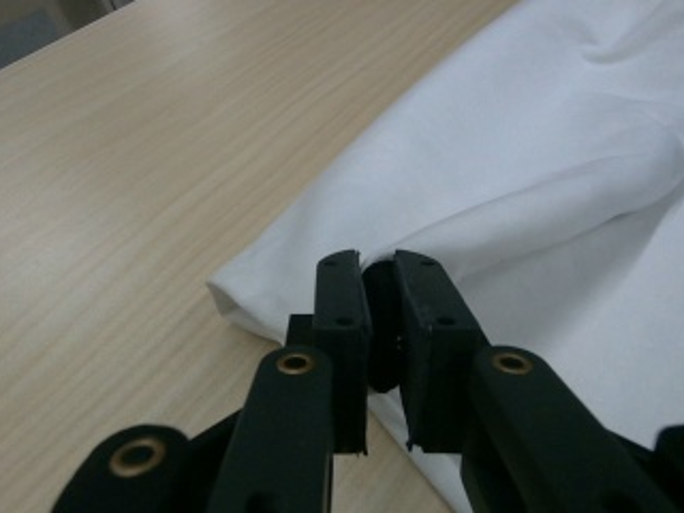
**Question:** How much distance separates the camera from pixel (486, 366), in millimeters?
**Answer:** 71 millimeters

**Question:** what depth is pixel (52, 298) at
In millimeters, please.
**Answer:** 206 millimeters

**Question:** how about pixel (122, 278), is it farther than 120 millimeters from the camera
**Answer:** yep

